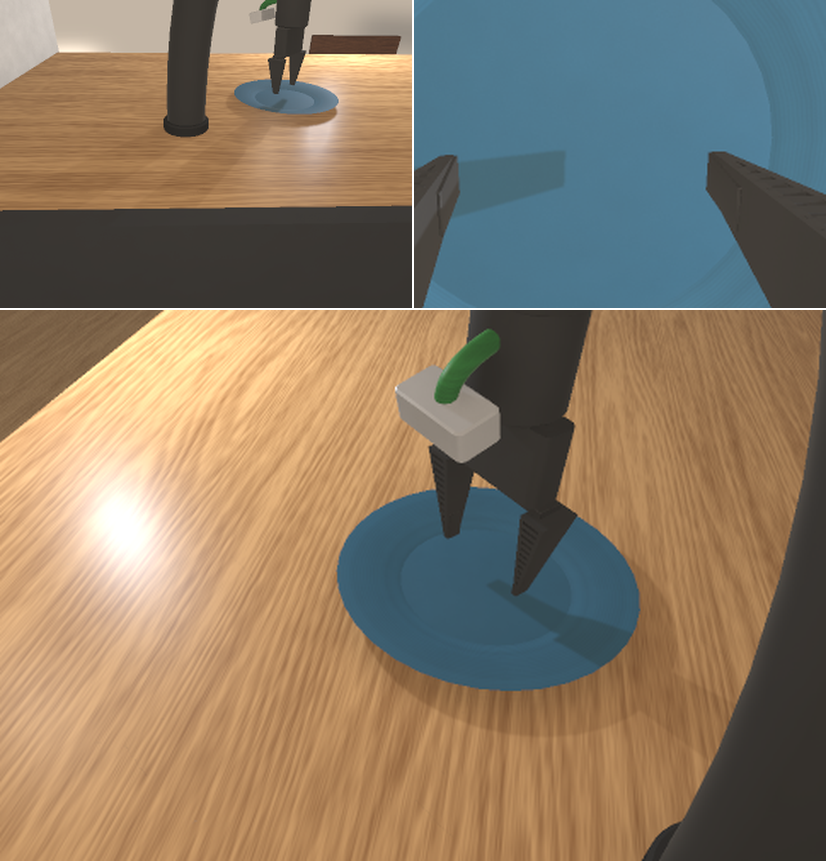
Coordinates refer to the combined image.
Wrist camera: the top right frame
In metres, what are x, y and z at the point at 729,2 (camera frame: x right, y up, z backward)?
(0.036, 0.050, -0.170)

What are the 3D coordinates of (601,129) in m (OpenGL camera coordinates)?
(-0.007, 0.009, -0.181)

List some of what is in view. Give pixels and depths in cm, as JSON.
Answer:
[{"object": "plate", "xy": [564, 43], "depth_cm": 16.8}]

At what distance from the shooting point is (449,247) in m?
0.19

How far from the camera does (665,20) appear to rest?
0.17 meters

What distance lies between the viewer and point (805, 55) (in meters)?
0.18

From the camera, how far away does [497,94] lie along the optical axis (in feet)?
0.56

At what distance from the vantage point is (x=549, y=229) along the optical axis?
7.61 inches

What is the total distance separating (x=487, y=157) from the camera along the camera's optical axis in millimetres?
179

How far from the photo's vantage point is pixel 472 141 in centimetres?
17.5

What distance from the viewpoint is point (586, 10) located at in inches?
6.48
